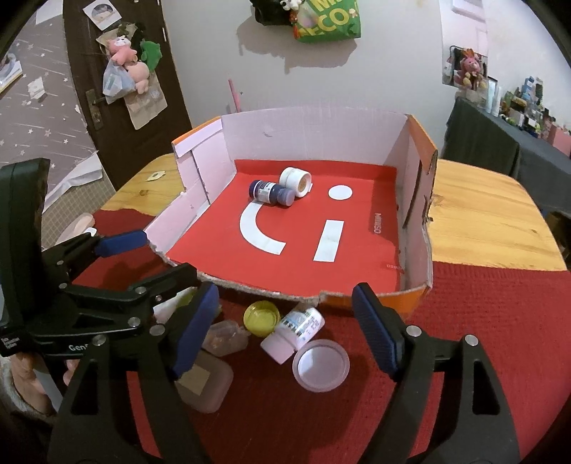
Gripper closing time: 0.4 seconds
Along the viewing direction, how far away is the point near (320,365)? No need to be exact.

Estimated at 14 centimetres.

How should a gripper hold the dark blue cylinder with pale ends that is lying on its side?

Gently, around its sides

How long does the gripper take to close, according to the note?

The gripper takes 0.4 seconds to close.

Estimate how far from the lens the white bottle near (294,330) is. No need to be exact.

It's roughly 14 centimetres from the lens.

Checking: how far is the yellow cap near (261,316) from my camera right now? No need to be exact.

Roughly 17 centimetres.

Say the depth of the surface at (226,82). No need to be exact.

Roughly 115 centimetres.

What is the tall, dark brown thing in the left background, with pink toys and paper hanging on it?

Door

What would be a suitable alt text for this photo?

A black gripper reaches over a table toward small containers beside an open box.

